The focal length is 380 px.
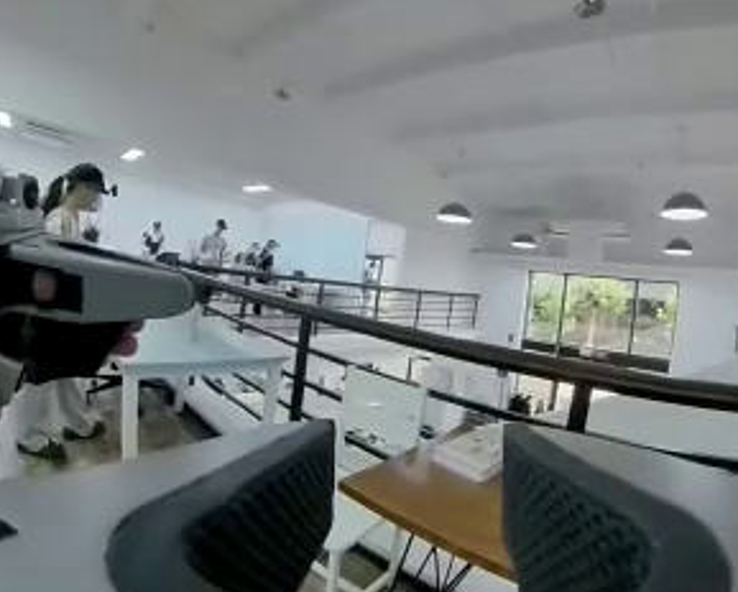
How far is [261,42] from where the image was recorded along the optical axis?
12.753 feet

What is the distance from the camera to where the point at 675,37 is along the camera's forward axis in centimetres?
249.6

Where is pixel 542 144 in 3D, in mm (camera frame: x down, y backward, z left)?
(-2398, -5464, -2775)

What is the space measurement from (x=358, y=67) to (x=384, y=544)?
16.547ft

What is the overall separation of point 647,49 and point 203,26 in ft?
16.222

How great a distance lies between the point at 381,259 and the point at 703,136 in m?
5.458

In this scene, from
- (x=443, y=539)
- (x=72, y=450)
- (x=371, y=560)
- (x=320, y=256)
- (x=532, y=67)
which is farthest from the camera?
(x=320, y=256)

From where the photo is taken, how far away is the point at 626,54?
301.2cm

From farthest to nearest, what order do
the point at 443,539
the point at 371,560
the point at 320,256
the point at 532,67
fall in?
the point at 320,256, the point at 532,67, the point at 371,560, the point at 443,539

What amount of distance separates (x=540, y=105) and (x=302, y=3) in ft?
11.201

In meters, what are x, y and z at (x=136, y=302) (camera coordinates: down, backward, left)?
(0.007, -0.211, 0.135)

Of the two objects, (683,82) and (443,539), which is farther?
(683,82)

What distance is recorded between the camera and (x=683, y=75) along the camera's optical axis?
3.020m

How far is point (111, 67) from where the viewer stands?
426.1cm

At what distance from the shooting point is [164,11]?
3127 mm

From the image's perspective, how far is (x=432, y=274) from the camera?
7.107 metres

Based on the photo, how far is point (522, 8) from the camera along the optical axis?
9.347ft

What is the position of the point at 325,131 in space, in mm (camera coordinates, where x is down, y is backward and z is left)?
(-2819, -6262, 790)

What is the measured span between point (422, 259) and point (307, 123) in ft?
10.371

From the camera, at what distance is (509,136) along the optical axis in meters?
5.452

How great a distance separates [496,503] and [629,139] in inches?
229.85

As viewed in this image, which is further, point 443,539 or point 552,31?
point 552,31

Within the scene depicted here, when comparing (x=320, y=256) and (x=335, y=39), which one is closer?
(x=335, y=39)
